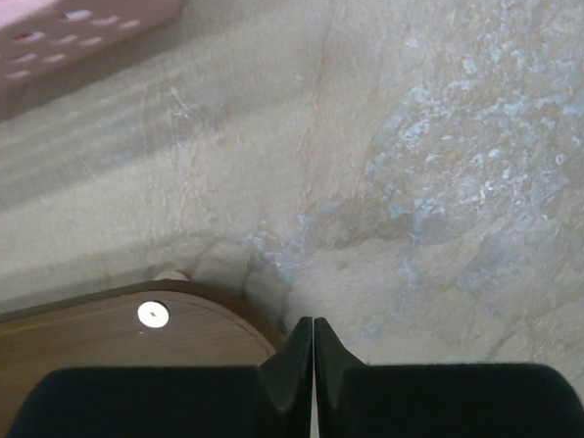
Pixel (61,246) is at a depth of 7.8 in.
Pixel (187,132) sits 6.9 in from the camera.
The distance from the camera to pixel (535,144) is 6.4 in.
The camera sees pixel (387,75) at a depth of 6.3 in.
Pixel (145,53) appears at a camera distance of 6.6 in.
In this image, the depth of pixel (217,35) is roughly 6.4 in.
